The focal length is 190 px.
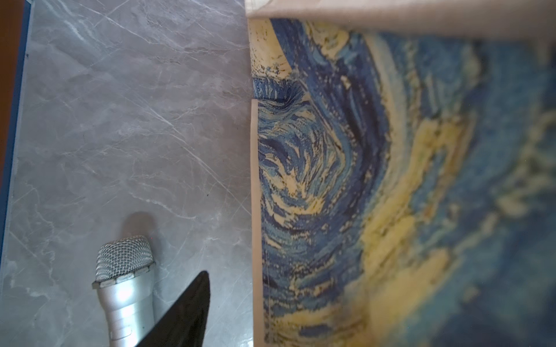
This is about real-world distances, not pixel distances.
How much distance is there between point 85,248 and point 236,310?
0.594ft

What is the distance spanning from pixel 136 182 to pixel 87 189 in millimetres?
57

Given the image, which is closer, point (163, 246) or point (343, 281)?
point (343, 281)

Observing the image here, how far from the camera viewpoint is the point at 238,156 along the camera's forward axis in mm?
245

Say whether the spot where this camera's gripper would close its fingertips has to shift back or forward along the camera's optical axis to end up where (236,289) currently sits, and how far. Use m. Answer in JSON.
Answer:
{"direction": "forward", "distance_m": 0.118}

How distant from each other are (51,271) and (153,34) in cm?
30.4

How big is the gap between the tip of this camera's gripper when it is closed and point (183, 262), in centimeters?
16.4

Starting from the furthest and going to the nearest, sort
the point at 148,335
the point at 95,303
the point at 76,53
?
the point at 76,53 → the point at 95,303 → the point at 148,335

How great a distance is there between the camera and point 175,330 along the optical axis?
0.198 feet

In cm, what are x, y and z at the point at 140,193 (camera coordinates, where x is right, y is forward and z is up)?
(-15.9, 23.3, -2.5)

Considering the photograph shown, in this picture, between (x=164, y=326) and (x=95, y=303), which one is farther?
(x=95, y=303)

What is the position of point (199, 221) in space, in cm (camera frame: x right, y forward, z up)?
(-8.6, 22.7, -5.6)

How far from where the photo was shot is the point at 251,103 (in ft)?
0.85

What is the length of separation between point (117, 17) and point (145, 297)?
0.36m

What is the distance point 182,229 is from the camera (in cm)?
22.5

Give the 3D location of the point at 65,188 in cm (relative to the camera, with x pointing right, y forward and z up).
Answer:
(-24.8, 23.2, -2.0)

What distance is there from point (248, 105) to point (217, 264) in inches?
7.39

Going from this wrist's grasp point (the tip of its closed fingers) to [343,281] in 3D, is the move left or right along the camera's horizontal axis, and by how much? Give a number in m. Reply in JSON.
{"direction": "right", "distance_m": 0.038}

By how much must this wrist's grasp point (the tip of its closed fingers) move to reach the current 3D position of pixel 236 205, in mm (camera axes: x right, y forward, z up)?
(-44, 137, 11)

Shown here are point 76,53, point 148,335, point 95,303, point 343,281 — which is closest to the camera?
point 148,335

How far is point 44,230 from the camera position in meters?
0.22

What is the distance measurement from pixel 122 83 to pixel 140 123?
6.3cm

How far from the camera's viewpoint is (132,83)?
0.26 meters

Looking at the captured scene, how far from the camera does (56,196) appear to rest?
0.23 metres

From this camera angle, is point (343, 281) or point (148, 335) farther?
point (343, 281)

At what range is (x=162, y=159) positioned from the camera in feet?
0.79

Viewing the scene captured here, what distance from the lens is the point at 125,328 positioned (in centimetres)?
17.2
